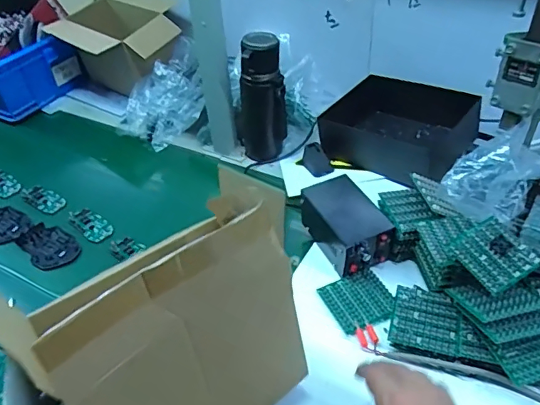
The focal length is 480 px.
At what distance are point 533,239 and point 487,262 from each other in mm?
74

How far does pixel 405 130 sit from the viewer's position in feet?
3.120

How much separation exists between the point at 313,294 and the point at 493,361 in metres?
0.231

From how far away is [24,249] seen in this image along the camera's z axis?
790 mm

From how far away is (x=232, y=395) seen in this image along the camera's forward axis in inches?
18.17

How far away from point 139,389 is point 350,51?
80.4 centimetres

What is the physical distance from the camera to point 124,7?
4.141 feet

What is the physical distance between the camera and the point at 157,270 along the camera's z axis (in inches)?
14.91

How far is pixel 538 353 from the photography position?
52.9 cm

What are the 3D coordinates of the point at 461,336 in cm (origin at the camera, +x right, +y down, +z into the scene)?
(22.8, 16.0, 56.7)

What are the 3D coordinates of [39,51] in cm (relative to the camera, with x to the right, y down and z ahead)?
(-53.6, -35.0, 110.4)

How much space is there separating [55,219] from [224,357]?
1.732ft

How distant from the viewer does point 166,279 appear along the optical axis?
38.6cm

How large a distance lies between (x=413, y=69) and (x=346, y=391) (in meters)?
0.664

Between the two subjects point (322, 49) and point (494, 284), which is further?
point (322, 49)

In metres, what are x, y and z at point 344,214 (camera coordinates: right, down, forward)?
(0.109, 0.017, 0.696)

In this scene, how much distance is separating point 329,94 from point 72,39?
64.7cm

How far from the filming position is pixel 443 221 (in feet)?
2.126

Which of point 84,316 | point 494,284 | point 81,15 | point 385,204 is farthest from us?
point 81,15

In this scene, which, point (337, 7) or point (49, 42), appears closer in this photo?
point (337, 7)

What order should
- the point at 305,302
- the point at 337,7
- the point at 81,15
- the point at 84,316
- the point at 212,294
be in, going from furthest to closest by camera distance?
the point at 81,15
the point at 337,7
the point at 305,302
the point at 212,294
the point at 84,316

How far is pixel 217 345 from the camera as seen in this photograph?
0.436 m

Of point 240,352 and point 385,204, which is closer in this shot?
point 240,352
